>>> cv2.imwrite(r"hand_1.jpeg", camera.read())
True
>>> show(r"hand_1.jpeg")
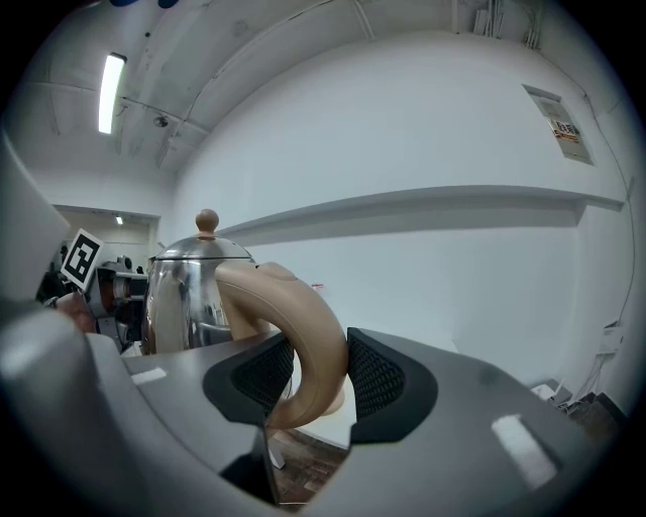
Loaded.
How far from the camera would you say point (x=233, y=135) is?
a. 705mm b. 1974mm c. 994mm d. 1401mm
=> c.
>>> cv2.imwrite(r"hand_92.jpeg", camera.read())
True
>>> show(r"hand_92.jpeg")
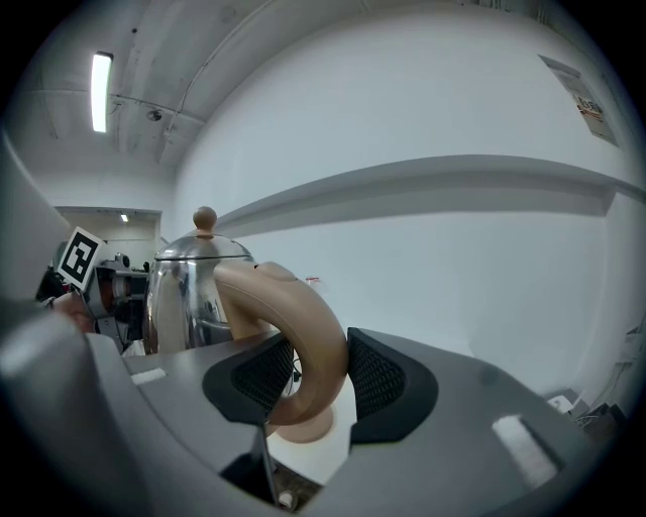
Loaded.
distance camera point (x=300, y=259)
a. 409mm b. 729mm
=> b.
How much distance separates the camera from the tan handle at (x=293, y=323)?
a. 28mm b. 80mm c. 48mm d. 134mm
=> b.
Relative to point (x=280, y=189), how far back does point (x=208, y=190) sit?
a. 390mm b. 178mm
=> a.
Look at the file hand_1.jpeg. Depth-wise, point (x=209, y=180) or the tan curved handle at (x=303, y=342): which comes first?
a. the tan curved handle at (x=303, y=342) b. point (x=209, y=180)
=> a.
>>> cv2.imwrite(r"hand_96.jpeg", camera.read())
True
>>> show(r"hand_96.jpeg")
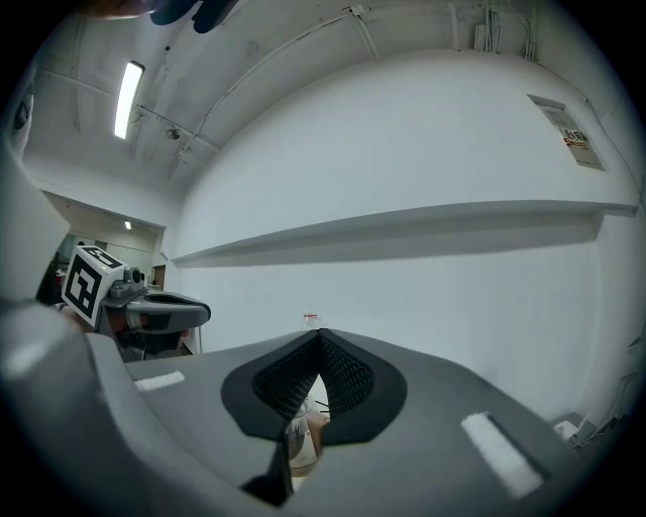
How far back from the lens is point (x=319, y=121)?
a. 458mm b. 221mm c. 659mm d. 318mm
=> c.
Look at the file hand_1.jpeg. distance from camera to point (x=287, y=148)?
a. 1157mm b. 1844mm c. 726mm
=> c.
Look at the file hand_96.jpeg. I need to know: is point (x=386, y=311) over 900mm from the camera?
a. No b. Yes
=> a.
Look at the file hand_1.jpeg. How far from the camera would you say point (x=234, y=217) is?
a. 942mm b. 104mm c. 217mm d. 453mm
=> a.
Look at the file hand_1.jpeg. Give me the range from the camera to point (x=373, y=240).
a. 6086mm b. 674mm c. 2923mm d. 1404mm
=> b.
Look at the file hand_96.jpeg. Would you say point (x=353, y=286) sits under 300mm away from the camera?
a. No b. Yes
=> a.
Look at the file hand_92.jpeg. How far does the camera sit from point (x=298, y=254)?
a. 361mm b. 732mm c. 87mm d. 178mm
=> b.
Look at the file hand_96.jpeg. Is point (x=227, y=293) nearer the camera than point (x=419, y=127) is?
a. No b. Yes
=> a.
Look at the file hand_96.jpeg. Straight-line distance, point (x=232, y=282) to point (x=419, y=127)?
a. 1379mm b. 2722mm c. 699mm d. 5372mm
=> a.
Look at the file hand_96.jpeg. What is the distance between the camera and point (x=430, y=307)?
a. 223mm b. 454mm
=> b.
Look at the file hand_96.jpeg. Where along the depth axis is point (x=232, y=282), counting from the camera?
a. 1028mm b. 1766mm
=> a.
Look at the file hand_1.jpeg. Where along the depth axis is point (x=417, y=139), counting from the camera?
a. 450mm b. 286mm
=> a.
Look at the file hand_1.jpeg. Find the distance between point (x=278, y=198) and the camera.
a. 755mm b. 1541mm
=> a.
